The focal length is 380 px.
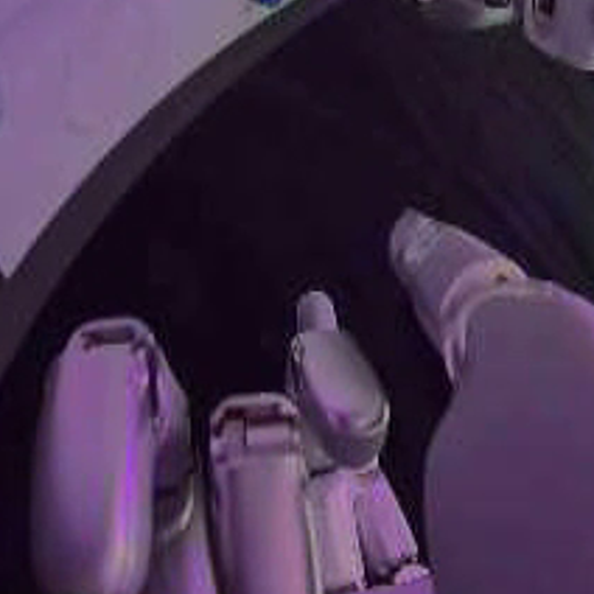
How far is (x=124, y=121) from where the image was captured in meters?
0.242

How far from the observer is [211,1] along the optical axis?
0.804 ft

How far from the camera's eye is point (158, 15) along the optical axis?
207mm

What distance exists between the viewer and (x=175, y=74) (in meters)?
0.264
